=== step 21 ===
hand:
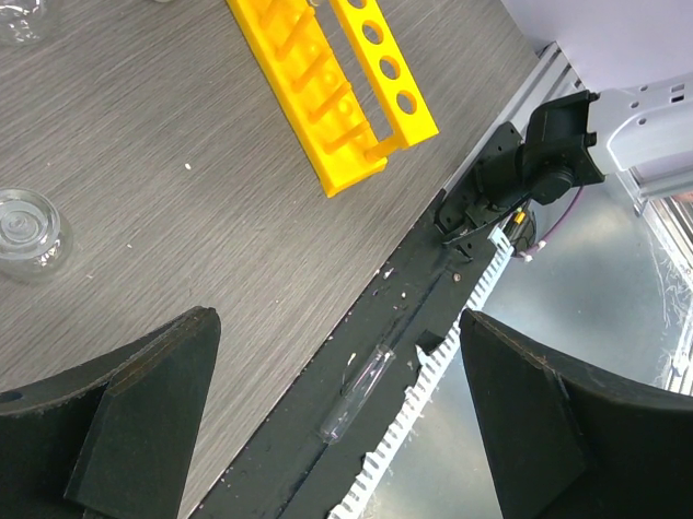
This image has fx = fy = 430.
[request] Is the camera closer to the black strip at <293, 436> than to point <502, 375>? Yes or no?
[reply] No
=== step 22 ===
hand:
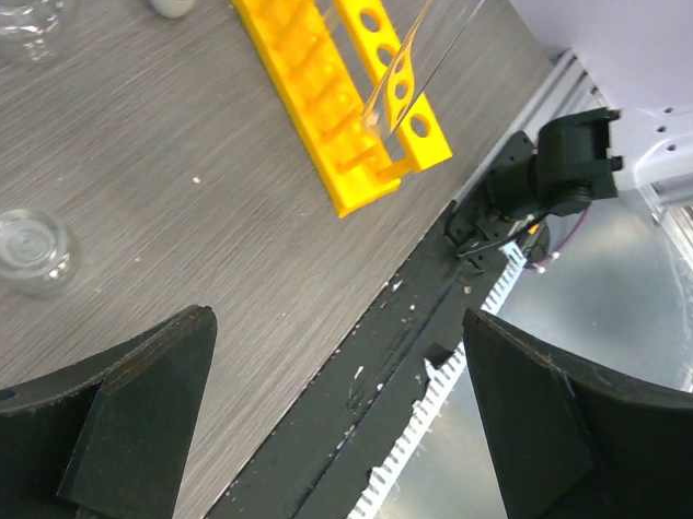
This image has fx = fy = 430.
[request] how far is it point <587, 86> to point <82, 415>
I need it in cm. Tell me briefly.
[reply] As the crow flies, point <587, 86> to point <82, 415> is 77.7 cm.
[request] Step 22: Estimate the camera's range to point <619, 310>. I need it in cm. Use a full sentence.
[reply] Relative to the camera, point <619, 310> sits at a depth of 60.6 cm.
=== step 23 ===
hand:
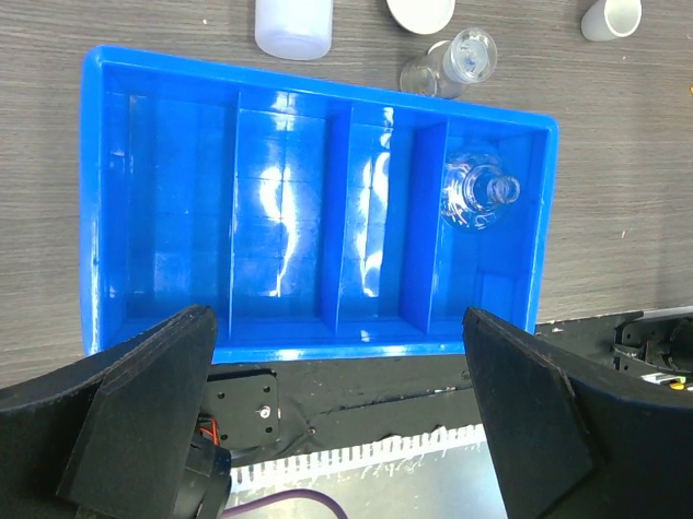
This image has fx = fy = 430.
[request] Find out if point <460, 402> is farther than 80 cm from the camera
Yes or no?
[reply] No
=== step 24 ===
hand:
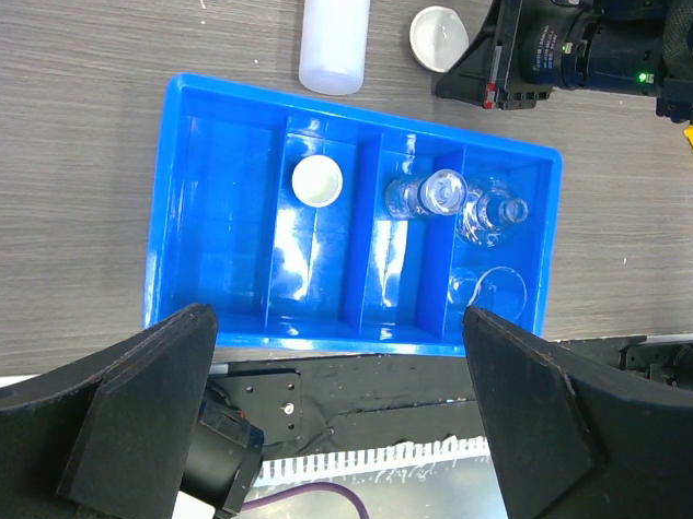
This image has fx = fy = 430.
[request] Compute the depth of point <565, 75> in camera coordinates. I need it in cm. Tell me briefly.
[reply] The z-distance from the camera to point <565, 75> is 32.4 cm.
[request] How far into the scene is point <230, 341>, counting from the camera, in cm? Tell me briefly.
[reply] Point <230, 341> lies at roughly 33.1 cm from the camera.
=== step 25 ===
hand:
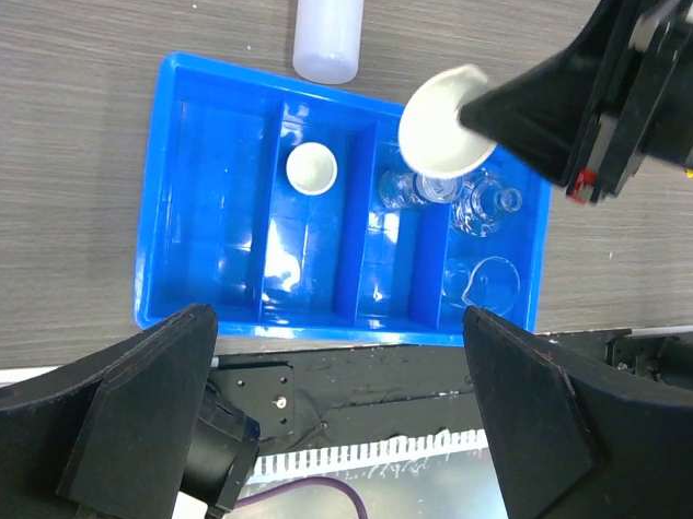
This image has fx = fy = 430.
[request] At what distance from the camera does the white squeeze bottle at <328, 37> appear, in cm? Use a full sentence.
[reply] The camera sees the white squeeze bottle at <328, 37> at a depth of 36.5 cm.
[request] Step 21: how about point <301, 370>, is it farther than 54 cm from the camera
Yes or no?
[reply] No
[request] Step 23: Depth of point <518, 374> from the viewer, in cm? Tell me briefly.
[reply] Looking through the camera, point <518, 374> is about 10.4 cm away.
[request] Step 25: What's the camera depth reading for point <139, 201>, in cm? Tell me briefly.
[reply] The camera's distance to point <139, 201> comes out to 37.3 cm.
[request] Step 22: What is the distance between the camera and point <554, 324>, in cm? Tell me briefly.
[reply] From the lens, point <554, 324> is about 53.7 cm away.
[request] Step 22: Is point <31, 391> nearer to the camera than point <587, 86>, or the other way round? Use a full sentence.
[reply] Of point <587, 86> and point <31, 391>, nearest the camera position is point <31, 391>.
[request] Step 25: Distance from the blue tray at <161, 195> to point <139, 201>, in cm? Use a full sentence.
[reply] The 3D distance between point <139, 201> and the blue tray at <161, 195> comes to 7.7 cm.
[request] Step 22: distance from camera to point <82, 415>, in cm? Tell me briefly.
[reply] The z-distance from the camera to point <82, 415> is 7.3 cm.
